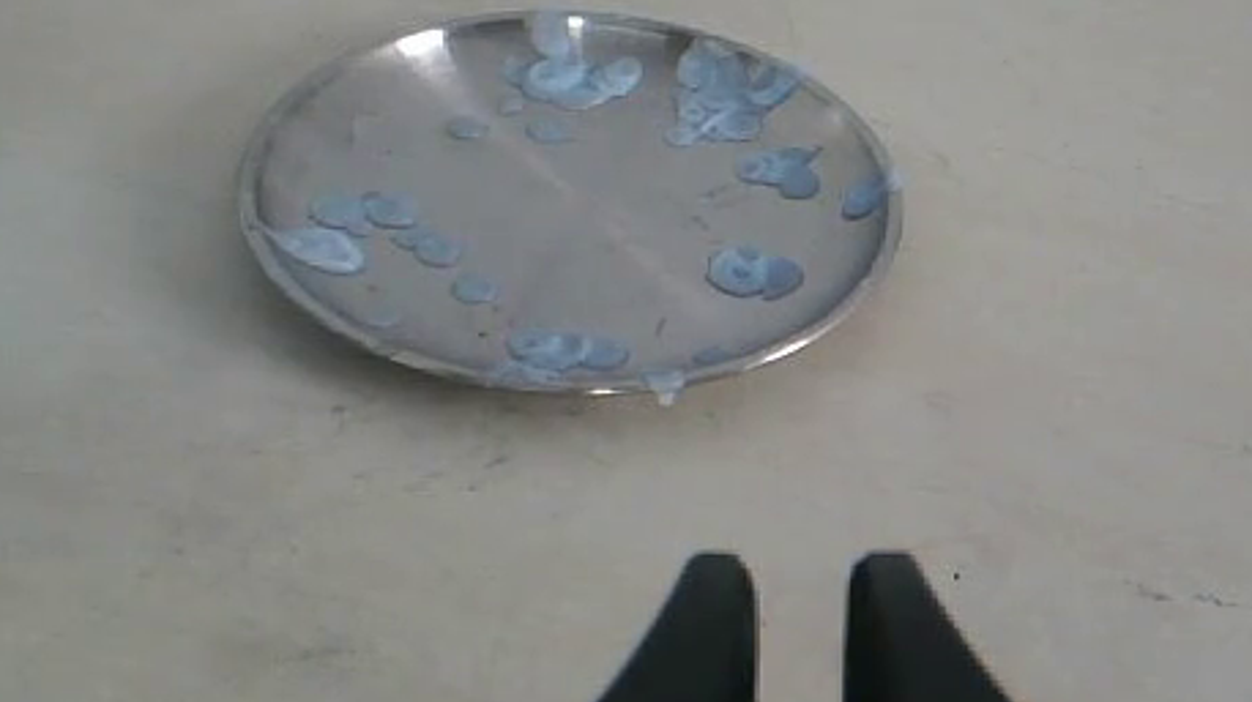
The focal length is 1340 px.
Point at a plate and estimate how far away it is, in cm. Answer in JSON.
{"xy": [515, 200], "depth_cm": 43.7}
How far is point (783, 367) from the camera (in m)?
0.392
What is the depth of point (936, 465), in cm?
36.7
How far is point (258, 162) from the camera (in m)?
0.413
